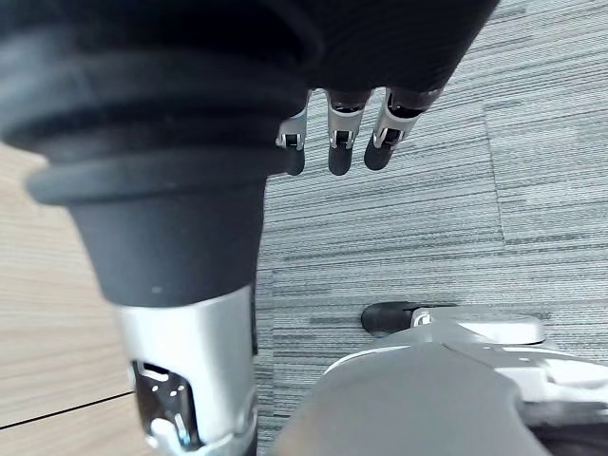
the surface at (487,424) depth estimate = 8 centimeters
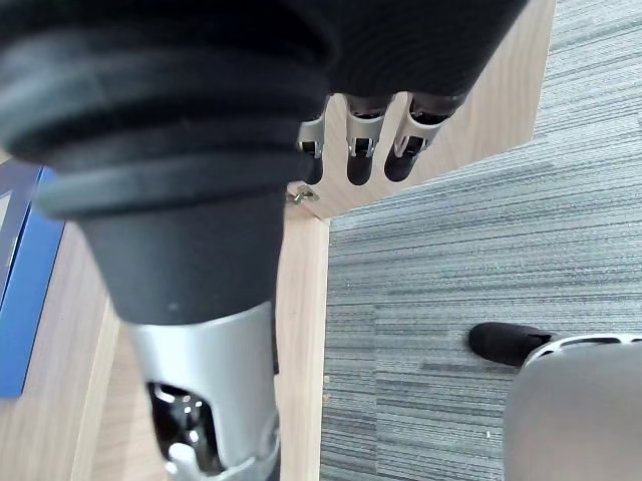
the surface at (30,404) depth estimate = 30 centimeters
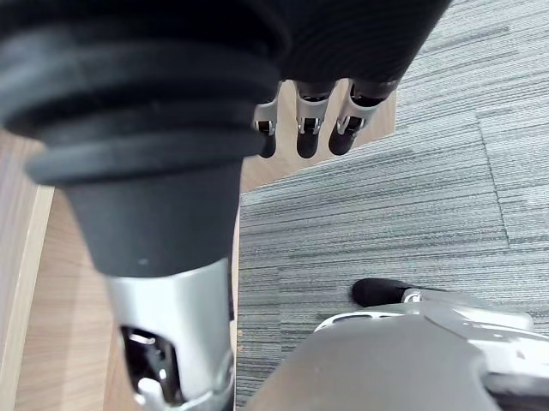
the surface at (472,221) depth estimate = 53 centimeters
